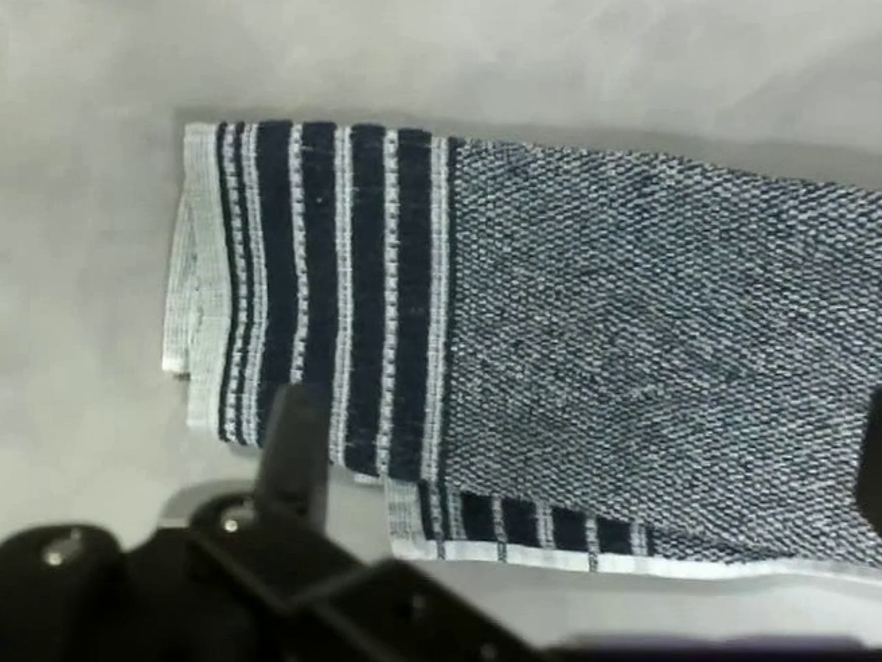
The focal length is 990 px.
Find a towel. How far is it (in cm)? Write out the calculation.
Location: (698, 319)
Edge pixels: (638, 570), (680, 158)
Apparent size = sqrt((680 - 638)**2 + (570 - 158)**2) = 414 px
Real size ~ 17.7 cm
Distance = focal length * real size / apparent size = 990 * 17.7 / 414 = 42.3 cm
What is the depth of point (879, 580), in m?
0.417
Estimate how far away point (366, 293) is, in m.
0.424
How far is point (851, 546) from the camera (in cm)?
41.3
